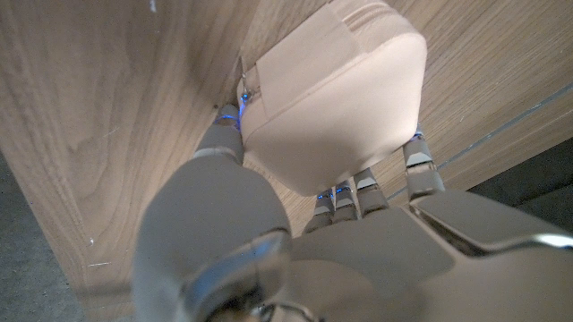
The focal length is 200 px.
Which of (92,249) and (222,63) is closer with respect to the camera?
(222,63)

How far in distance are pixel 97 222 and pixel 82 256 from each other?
100mm

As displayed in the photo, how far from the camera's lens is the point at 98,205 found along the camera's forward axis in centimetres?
18.9

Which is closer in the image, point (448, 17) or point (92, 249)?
point (448, 17)

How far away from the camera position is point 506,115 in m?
0.257

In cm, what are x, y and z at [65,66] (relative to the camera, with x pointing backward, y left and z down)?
(-10.1, 11.3, -4.9)

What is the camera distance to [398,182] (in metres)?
0.332

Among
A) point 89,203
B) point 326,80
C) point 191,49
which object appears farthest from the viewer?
point 89,203

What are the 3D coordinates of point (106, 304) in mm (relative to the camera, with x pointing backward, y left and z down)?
(-474, 433, 295)

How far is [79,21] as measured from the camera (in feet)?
0.295

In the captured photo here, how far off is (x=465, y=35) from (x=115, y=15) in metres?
0.222

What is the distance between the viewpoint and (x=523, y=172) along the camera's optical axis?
1.576ft

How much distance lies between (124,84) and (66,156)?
0.078 m

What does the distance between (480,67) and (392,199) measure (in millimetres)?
249

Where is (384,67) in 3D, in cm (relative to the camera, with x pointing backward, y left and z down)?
(-8.0, -3.9, -3.8)

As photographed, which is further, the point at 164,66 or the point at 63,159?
the point at 63,159

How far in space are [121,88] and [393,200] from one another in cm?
42.4

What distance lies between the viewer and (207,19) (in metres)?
0.101

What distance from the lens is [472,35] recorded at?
151 mm

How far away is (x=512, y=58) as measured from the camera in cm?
18.0

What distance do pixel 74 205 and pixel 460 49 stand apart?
1.158ft

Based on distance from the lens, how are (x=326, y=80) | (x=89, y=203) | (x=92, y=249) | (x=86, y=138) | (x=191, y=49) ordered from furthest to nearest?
(x=92, y=249) > (x=89, y=203) > (x=86, y=138) > (x=191, y=49) > (x=326, y=80)

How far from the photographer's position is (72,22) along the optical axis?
0.295 feet
